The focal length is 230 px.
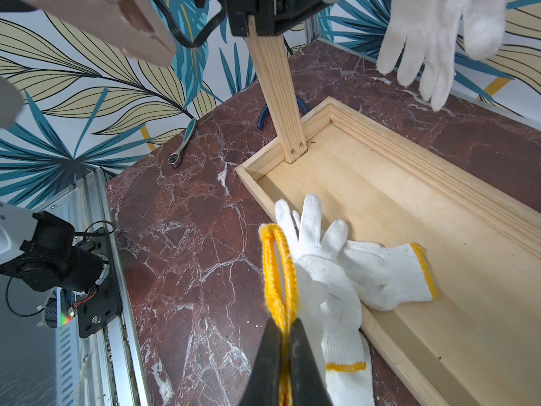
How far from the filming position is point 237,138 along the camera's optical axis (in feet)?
1.804

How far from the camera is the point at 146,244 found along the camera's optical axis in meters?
0.467

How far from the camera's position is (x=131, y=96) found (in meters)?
0.586

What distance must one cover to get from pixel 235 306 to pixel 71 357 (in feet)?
0.930

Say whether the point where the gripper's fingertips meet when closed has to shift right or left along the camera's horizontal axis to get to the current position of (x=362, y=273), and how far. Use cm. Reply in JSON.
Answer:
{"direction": "right", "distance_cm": 12.0}

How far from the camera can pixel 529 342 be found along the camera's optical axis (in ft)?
0.772

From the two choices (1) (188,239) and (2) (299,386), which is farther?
(1) (188,239)

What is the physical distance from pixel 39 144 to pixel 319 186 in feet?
2.106

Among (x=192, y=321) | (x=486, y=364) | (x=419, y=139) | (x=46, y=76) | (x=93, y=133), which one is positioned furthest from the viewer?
(x=93, y=133)

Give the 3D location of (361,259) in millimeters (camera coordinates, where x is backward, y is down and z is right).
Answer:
(-316, 74, 130)

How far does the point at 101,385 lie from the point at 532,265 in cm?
60.7

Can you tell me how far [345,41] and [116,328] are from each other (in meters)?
0.816

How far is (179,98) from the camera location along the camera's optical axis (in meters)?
0.647

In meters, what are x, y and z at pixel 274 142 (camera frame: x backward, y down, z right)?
(-0.434, -0.107, 0.009)

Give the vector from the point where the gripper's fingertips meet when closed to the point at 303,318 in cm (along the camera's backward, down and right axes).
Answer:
(-0.8, -0.1, 0.9)

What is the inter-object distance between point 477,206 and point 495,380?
0.620 ft

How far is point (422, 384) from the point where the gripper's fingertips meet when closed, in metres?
0.216

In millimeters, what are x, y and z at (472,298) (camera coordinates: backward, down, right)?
(-268, 110, 250)

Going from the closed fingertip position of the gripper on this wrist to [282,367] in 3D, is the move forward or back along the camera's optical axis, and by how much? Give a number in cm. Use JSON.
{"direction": "back", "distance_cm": 2.1}

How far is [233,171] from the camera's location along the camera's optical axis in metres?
0.501

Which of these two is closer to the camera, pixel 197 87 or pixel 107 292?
pixel 107 292

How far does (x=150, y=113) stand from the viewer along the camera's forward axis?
633 millimetres

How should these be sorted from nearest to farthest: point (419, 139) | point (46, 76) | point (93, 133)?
point (419, 139), point (46, 76), point (93, 133)

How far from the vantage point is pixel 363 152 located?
420 millimetres

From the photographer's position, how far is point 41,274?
358mm

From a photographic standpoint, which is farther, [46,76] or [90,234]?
[46,76]

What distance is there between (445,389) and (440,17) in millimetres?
380
